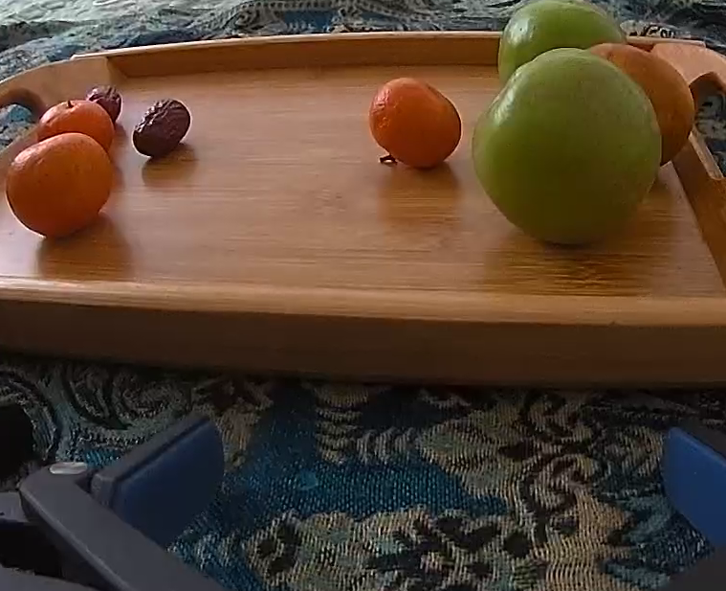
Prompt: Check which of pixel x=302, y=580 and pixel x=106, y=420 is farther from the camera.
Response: pixel x=106, y=420

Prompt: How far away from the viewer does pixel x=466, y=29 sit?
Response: ~451 millimeters

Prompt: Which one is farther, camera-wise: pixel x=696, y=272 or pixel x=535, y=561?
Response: pixel x=696, y=272

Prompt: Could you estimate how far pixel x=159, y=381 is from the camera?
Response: ~193 millimeters

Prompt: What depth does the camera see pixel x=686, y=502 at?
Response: ~113 millimeters

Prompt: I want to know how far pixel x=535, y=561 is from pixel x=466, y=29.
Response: ~394 millimeters

